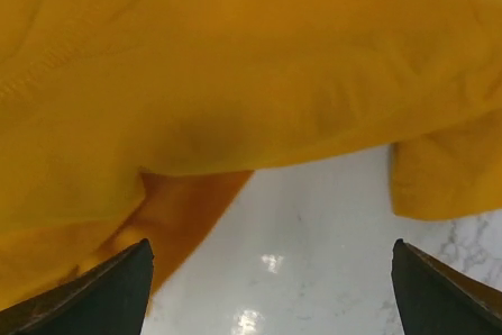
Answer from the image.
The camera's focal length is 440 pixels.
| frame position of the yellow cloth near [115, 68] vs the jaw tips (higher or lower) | higher |
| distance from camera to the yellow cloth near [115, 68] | 16.9 cm |
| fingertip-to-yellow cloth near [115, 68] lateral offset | left: 6.0 cm |
